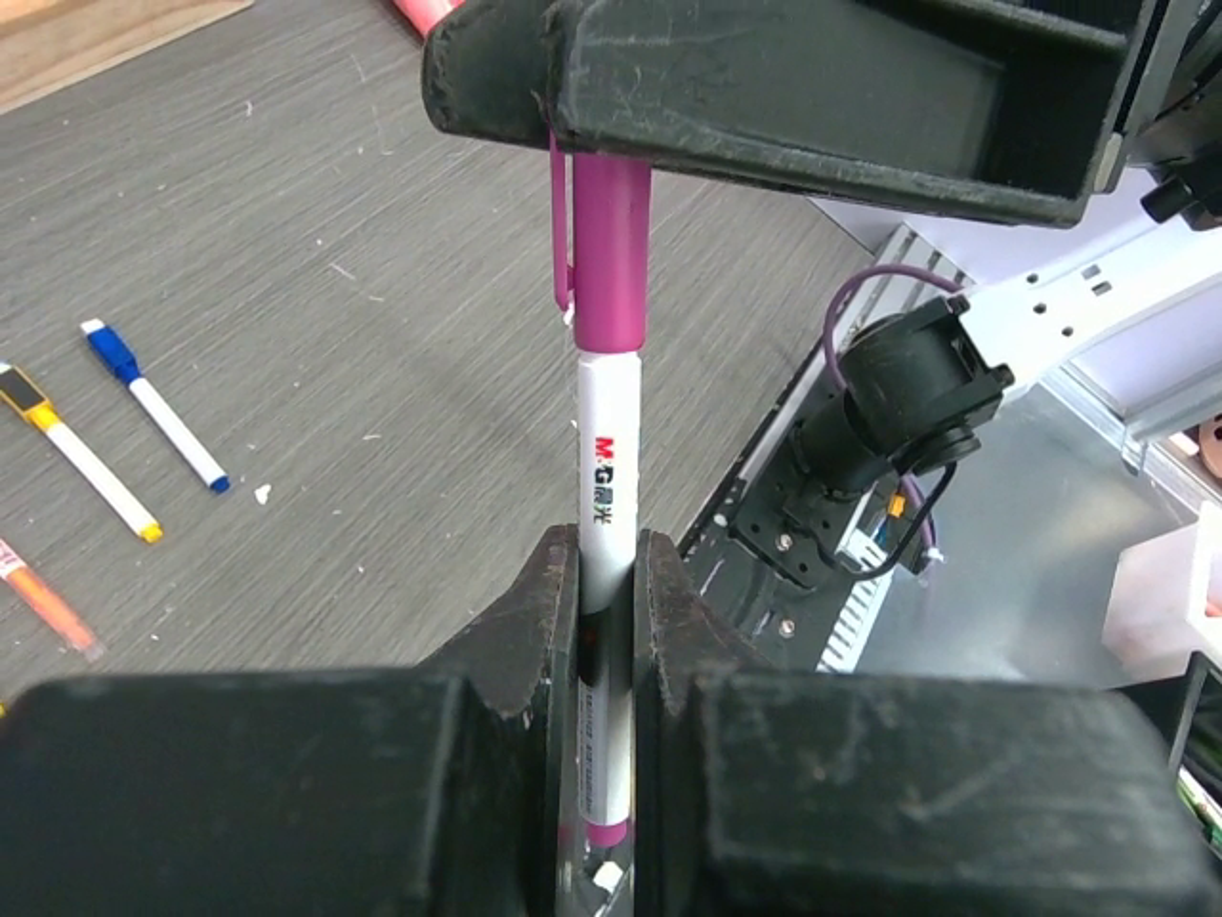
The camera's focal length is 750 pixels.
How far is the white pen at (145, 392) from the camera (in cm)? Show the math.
Physical span ≈ 11.1 cm
Edge pixels: (89, 321), (223, 490)
Span in the image = sqrt((223 - 89)^2 + (490 - 321)^2) = 216 px
Depth = focal length * physical span / span in the image = 750 * 11.1 / 216 = 38.5 cm
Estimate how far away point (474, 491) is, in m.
0.427
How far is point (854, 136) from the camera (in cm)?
10.0
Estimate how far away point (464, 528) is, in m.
0.414
